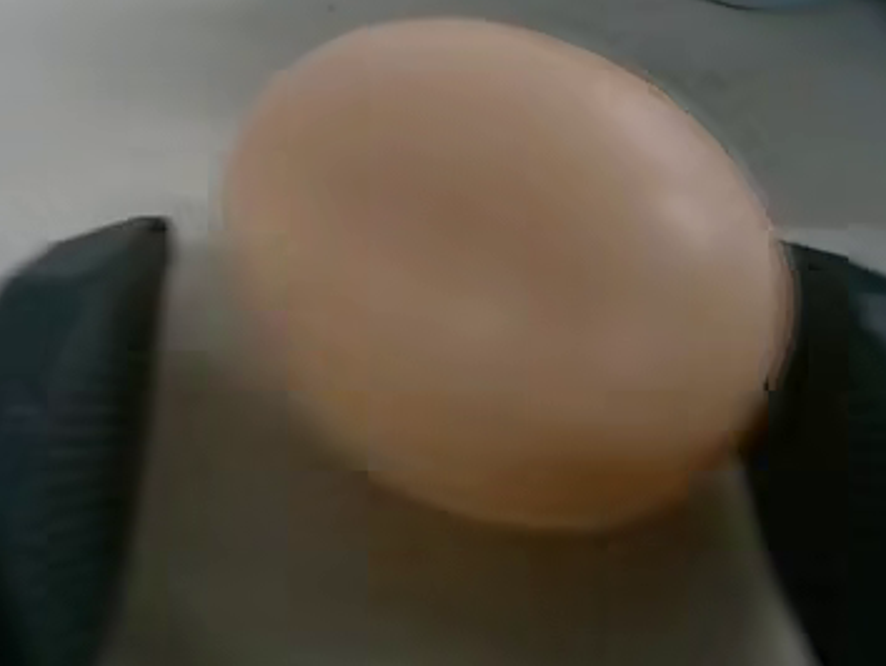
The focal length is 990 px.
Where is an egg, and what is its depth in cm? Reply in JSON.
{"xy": [514, 279], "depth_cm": 7.1}
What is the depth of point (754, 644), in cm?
8.0
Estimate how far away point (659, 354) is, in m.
0.071
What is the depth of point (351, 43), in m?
0.088
